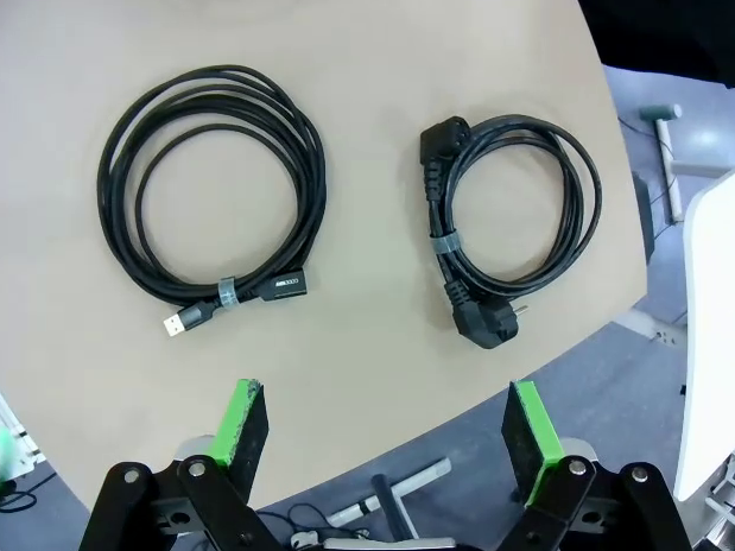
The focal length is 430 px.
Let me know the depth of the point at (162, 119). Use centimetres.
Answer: About 24.3 centimetres.
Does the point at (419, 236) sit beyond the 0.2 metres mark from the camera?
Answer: Yes.
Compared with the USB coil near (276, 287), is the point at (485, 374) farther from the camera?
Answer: Yes.
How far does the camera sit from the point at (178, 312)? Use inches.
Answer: About 10.6 inches.
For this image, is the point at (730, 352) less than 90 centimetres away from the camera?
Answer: Yes.
